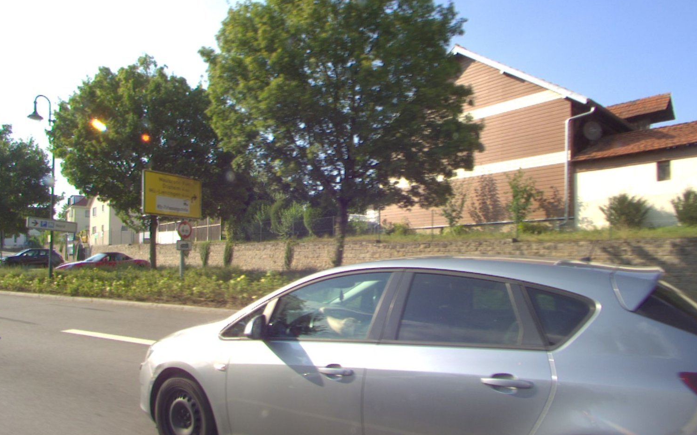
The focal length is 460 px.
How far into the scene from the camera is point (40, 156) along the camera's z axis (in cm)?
2566

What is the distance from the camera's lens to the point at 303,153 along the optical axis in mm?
12281

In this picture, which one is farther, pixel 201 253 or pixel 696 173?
pixel 201 253

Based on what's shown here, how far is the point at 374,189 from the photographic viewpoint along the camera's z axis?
12.0m

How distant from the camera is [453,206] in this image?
21.4 m

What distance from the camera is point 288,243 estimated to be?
25.6m

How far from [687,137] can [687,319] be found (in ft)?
59.5

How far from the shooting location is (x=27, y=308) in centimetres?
1186

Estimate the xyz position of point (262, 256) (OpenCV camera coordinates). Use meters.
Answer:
(-5.19, 2.24, 27.46)

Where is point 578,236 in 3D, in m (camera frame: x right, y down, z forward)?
(8.14, 0.67, 16.60)

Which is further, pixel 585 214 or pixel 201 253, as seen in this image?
pixel 201 253

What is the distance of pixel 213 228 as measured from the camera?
3665 centimetres

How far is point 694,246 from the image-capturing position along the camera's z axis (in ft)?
41.7

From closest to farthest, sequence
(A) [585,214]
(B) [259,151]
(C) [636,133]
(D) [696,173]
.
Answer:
(B) [259,151] → (D) [696,173] → (A) [585,214] → (C) [636,133]

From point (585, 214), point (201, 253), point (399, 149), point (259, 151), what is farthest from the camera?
point (201, 253)

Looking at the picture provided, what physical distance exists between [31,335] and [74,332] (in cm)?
68

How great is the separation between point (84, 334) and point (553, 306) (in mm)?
8616

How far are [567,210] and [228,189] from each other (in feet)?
43.4

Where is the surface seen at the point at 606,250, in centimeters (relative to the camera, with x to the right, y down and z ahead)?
(788, 99, 1426)

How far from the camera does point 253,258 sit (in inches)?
1105

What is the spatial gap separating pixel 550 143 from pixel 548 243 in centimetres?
560

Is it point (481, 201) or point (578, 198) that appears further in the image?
point (481, 201)

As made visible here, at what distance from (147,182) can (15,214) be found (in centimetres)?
1220
